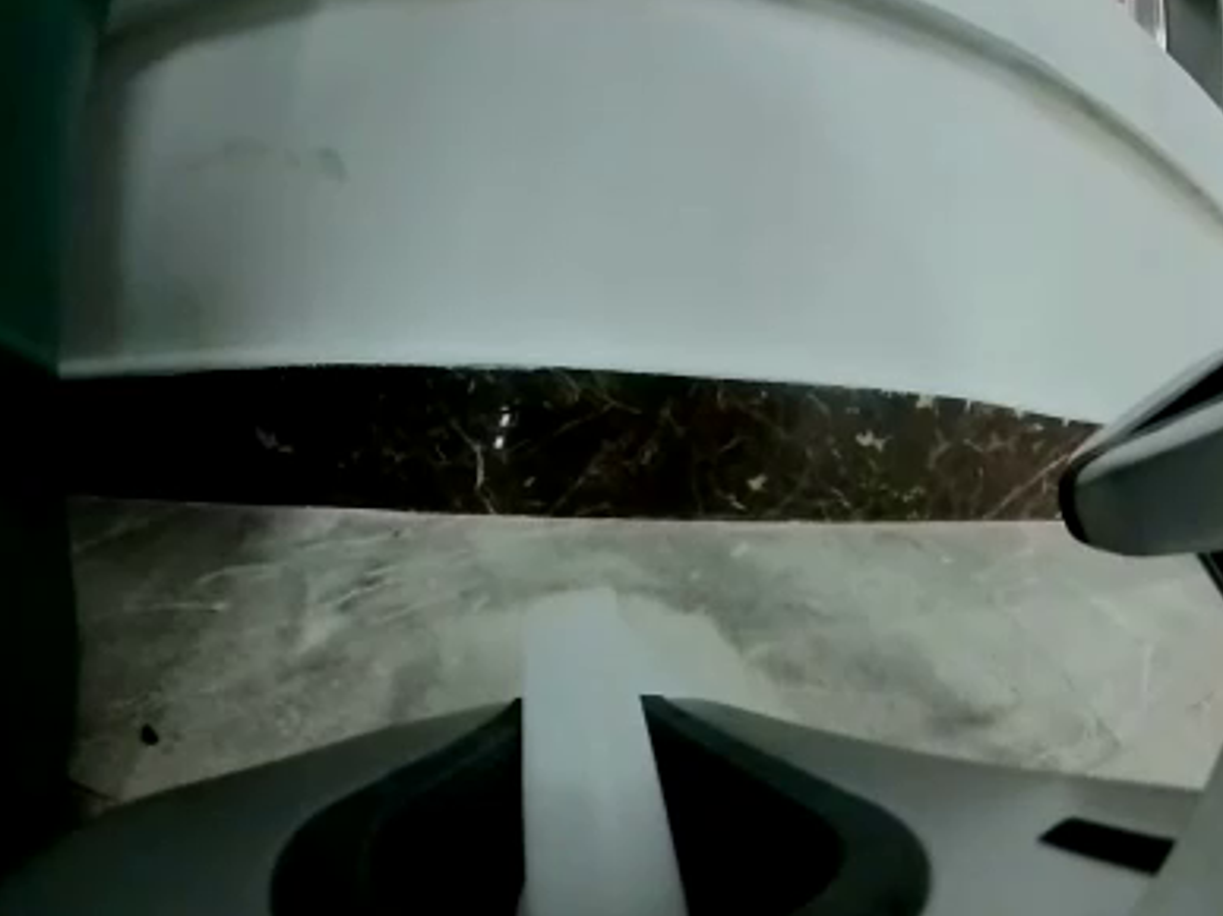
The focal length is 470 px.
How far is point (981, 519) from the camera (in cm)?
31.4
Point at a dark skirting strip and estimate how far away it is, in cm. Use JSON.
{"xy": [611, 443], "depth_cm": 27.5}
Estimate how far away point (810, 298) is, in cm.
25.0
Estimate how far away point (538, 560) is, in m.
0.26
